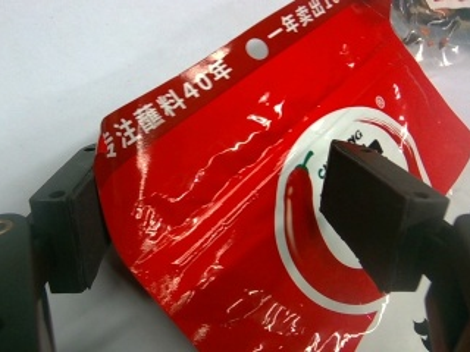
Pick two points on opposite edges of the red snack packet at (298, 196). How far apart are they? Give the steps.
Physical size: about 10.1 cm
Endpoints: (208, 58), (378, 320)
Size in the image = sqrt((378 - 208)^2 + (320 - 58)^2) = 312 px
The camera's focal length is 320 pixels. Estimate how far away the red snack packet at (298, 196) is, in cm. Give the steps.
Depth = focal length * physical size / size in the image = 320 * 10.1 / 312 = 10.4 cm
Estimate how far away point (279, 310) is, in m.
0.093
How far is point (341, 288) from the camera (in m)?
0.101
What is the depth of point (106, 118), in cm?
8.9
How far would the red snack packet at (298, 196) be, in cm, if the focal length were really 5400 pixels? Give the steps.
Depth = focal length * physical size / size in the image = 5400 * 10.1 / 312 = 174.8 cm
